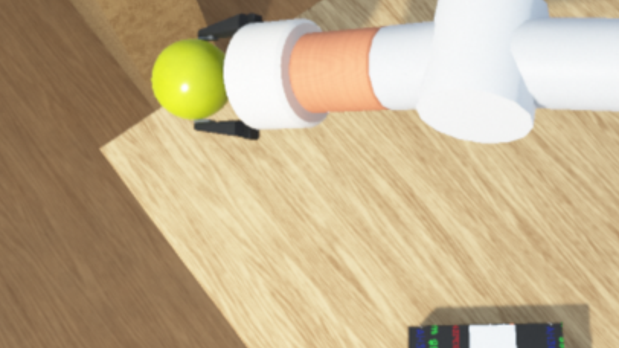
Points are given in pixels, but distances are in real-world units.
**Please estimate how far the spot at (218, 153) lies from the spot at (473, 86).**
39.2 centimetres.

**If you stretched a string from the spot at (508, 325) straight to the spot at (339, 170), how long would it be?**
22.0 centimetres.

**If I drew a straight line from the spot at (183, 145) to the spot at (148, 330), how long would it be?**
88.0 centimetres.

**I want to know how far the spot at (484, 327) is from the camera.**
76.8 centimetres.

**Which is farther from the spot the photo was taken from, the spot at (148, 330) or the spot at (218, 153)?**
The spot at (148, 330).

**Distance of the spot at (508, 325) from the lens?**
76.6 centimetres.

